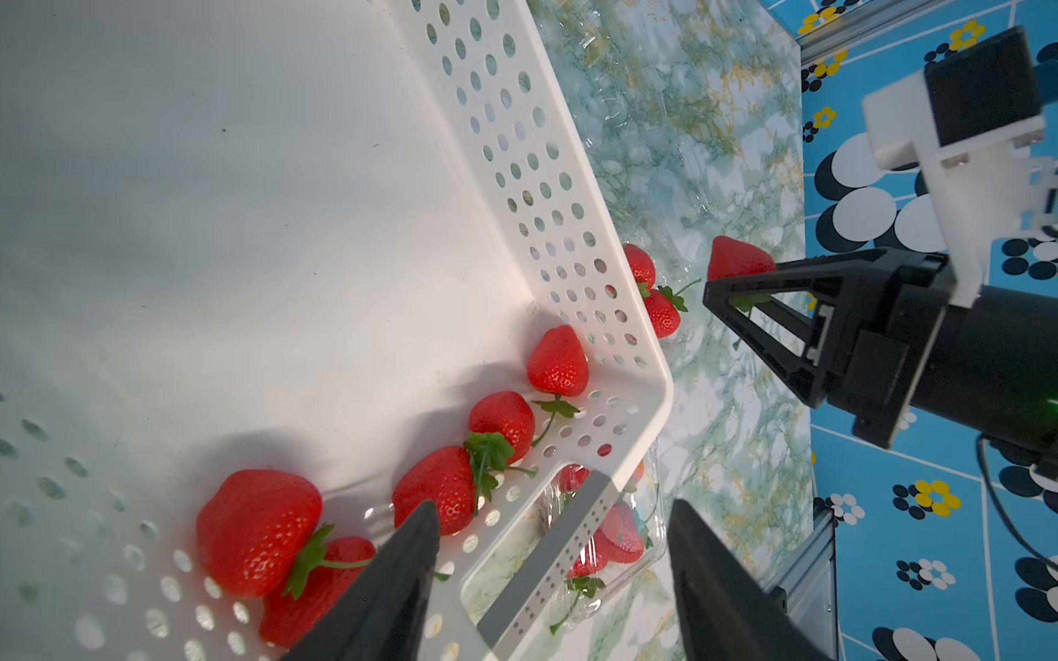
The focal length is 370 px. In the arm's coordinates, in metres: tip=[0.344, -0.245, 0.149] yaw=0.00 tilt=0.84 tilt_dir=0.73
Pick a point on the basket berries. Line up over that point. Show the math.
Basket berries: pixel (258, 525)
Where the gripper would land: (387, 422)
Gap right in the picture ≈ -0.054 m
Gap up in the picture ≈ -0.025 m
Picture right, in the arm's axes = (cos(yaw), sin(yaw)) = (cos(0.00), sin(0.00)) = (1.000, 0.000)
Picture up, in the arm's axes = (-sin(yaw), cos(yaw)) = (0.000, 1.000)
Move = gap right × picture right + gap up × picture up = -0.054 × (1.000, 0.000) + (-0.025) × (0.000, 1.000) = (-0.054, -0.025) m
Target = tip + move = (0.344, -0.245) + (-0.054, -0.025) = (0.290, -0.270) m
Length of the move = √((-0.054)² + (-0.025)²) = 0.060 m
Lined up before the move (within 0.02 m)? 0.060 ≥ 0.02, so no
